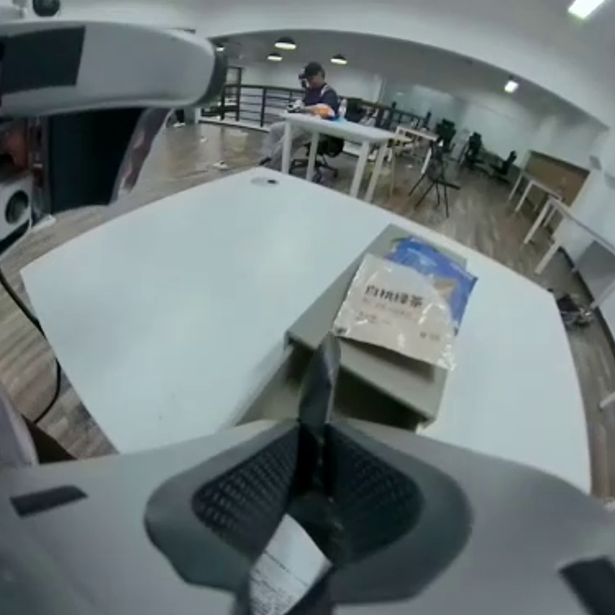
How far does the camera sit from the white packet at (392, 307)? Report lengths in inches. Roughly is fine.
7 inches
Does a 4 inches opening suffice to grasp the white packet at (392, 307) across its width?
yes
